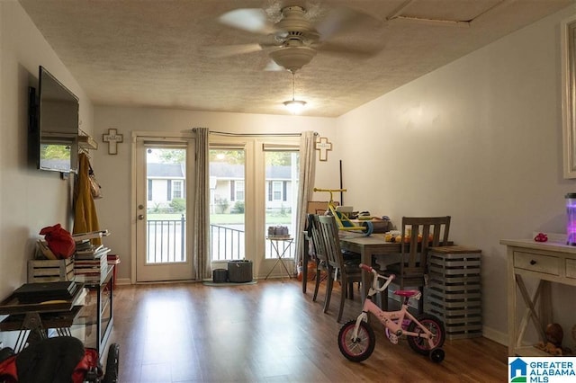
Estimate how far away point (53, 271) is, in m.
2.703
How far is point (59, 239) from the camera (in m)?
2.729
